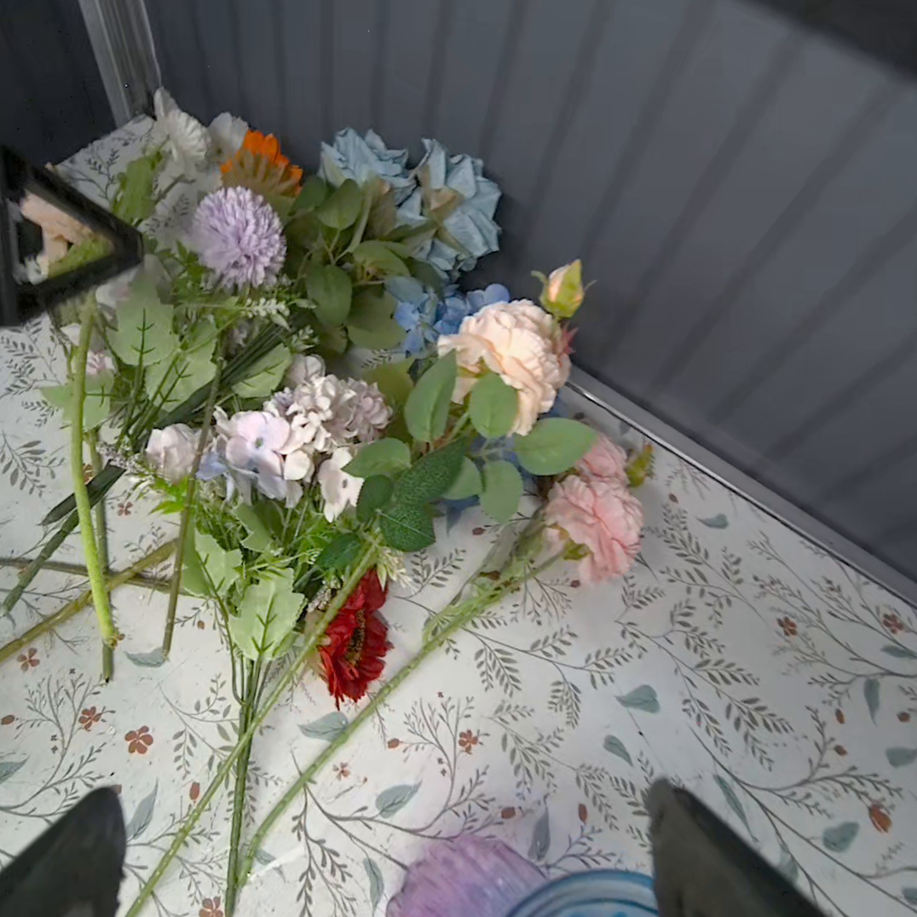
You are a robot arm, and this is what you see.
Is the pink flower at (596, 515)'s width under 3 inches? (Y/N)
Y
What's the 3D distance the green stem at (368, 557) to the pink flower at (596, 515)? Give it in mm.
165 millimetres
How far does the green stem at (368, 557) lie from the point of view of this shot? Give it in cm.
35.1 centimetres
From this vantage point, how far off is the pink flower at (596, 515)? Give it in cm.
39.8 centimetres
